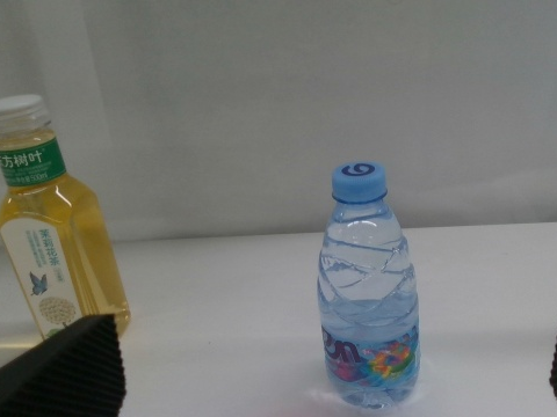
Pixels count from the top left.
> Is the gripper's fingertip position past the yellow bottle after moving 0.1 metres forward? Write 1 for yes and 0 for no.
0
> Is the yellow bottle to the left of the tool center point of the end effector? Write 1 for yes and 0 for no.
1
